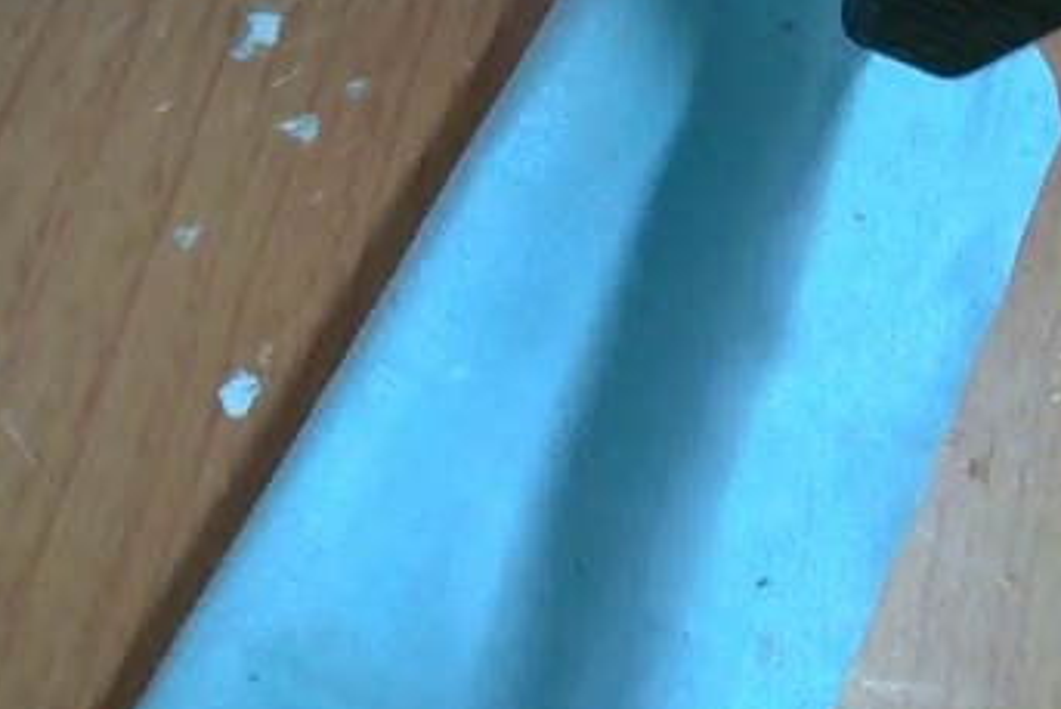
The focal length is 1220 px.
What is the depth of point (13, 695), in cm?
11.8
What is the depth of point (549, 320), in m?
0.134
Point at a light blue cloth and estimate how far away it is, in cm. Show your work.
Location: (620, 462)
Endpoints: (355, 348), (860, 642)
Apparent size = sqrt((860 - 355)^2 + (642 - 348)^2) = 584 px
Actual size ≈ 6.5 cm
Distance = focal length * actual size / apparent size = 1220 * 6.5 / 584 = 13.6 cm
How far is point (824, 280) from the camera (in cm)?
14.5
